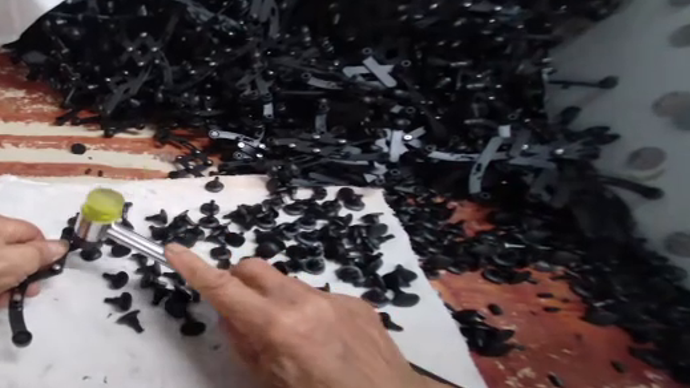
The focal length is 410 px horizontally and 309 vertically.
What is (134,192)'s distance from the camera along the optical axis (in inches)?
12.78

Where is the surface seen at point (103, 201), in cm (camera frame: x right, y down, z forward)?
(-12.7, 0.5, 21.2)

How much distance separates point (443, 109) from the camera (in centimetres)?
46.4

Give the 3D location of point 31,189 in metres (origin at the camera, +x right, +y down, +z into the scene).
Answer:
(-0.249, -0.009, 0.291)

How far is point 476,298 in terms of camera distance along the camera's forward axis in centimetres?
39.0

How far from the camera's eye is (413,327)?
1.037 ft

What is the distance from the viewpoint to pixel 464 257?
0.417 m

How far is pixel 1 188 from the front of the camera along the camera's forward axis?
275 millimetres

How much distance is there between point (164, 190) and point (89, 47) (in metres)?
0.257

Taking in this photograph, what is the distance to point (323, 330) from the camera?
7.88 inches

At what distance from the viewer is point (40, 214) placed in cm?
26.9

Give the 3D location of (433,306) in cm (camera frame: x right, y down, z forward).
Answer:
(5.1, 9.9, 33.8)

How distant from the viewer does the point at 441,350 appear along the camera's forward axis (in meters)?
0.313

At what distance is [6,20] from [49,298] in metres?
0.409

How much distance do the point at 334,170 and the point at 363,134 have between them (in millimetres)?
49
